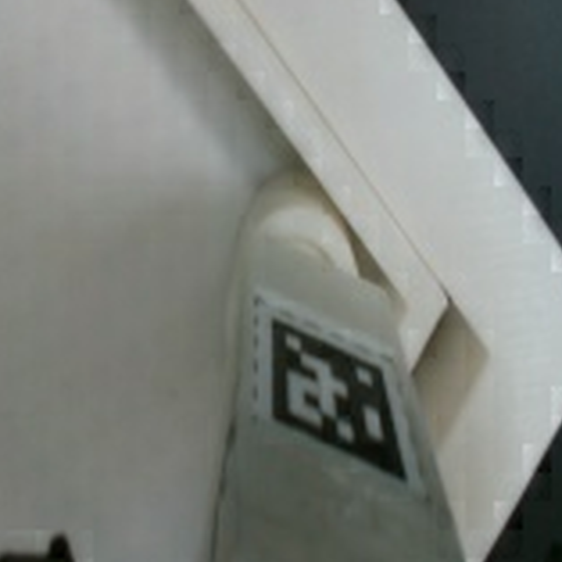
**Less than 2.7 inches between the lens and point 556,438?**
no

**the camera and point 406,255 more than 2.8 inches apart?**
yes

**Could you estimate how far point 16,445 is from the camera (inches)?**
It's roughly 6.5 inches from the lens.

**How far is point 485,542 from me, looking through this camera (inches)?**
5.4 inches.

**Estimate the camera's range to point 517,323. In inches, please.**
Point 517,323 sits about 5.1 inches away.

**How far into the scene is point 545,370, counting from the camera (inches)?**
Its depth is about 5.1 inches.

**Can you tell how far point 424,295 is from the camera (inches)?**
I'd say 5.0 inches.

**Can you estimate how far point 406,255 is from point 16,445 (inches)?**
Approximately 4.6 inches.

